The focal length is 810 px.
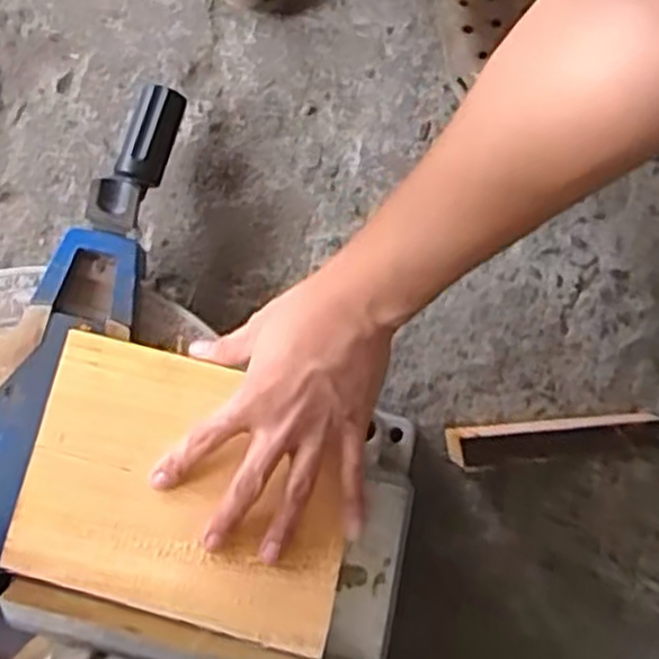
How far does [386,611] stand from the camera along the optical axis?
54.6cm

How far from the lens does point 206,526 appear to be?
0.515m

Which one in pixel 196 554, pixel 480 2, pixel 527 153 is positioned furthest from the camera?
pixel 480 2

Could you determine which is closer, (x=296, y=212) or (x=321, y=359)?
(x=321, y=359)

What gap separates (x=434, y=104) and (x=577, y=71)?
360 mm

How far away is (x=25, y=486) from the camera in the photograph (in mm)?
521

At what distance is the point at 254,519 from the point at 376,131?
0.310m

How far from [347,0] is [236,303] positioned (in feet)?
0.890

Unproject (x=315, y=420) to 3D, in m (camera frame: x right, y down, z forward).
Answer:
(-0.009, 0.048, 0.489)

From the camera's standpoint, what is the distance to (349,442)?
0.498 meters

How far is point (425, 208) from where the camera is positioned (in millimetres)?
390

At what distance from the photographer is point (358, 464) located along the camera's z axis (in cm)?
50.5

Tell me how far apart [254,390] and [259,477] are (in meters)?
0.049

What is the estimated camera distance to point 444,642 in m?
0.625

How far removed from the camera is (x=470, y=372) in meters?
0.638

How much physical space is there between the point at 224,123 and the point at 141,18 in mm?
122

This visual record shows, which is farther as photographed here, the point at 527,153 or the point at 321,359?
the point at 321,359

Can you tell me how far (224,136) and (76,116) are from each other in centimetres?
12.7

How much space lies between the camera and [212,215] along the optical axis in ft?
2.089

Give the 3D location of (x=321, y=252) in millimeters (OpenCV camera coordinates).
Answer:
(-7, -63, 639)

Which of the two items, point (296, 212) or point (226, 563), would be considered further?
point (296, 212)

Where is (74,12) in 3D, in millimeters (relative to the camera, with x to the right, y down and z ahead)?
(-220, -271, 641)

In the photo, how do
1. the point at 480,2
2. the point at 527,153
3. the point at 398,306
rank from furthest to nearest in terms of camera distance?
the point at 480,2 → the point at 398,306 → the point at 527,153
